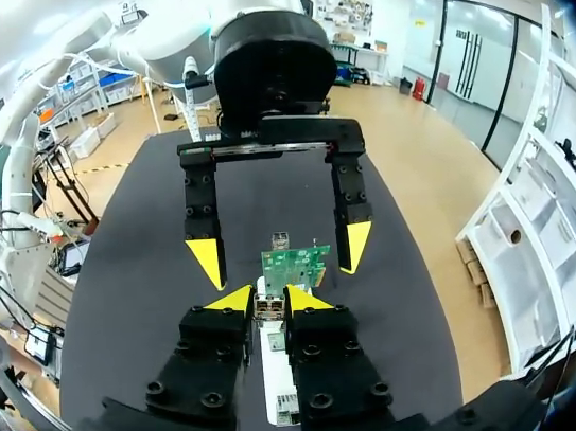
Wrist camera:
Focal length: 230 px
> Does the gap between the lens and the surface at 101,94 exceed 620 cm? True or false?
False.
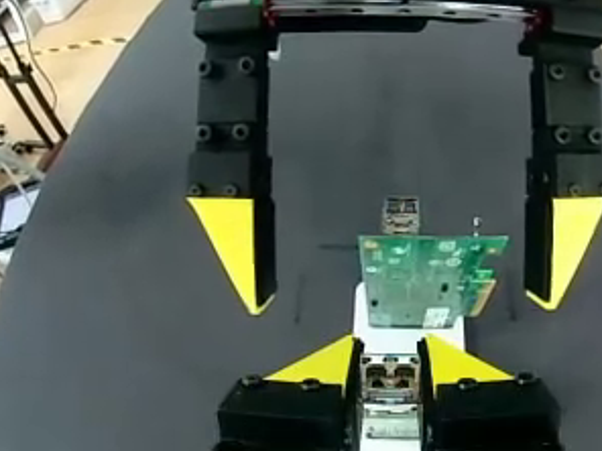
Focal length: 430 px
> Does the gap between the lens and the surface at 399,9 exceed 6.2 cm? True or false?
True.
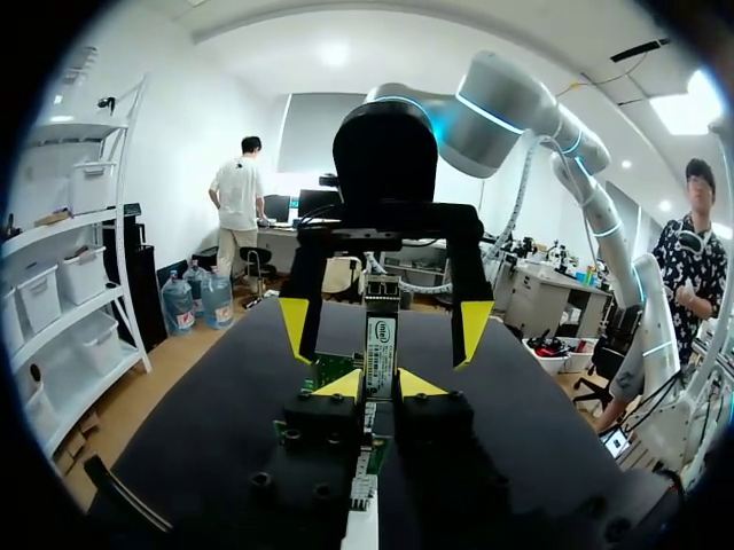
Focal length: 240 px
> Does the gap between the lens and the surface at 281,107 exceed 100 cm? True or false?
True.
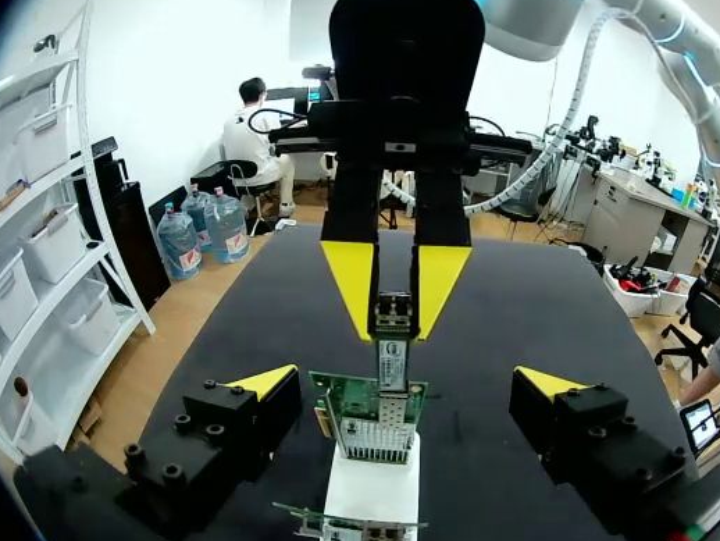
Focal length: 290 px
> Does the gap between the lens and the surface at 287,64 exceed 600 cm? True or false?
False.
